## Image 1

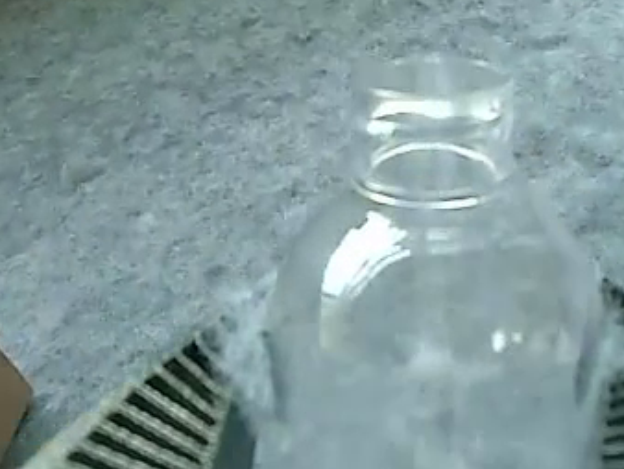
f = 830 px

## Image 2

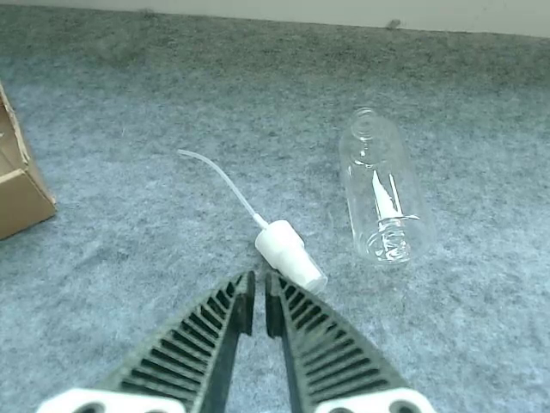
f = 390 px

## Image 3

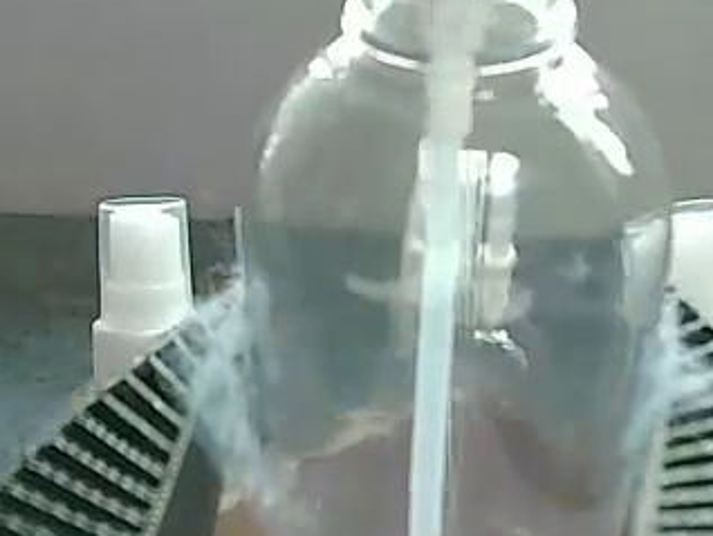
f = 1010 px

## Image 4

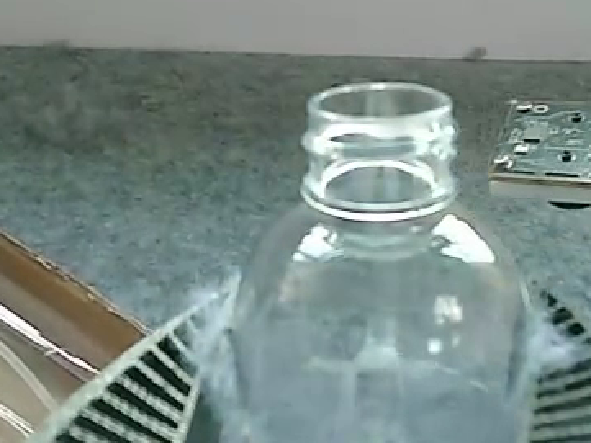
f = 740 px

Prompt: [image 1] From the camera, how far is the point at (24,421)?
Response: 22.8 centimeters.

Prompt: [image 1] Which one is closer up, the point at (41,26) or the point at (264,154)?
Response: The point at (264,154).

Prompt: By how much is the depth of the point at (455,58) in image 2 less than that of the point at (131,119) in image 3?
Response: 16.6 centimeters.

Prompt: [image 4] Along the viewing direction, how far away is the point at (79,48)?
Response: 43.9 centimeters.

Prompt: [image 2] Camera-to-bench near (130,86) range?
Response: 33.9 centimeters.

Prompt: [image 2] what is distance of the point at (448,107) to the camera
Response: 30.8 centimeters.

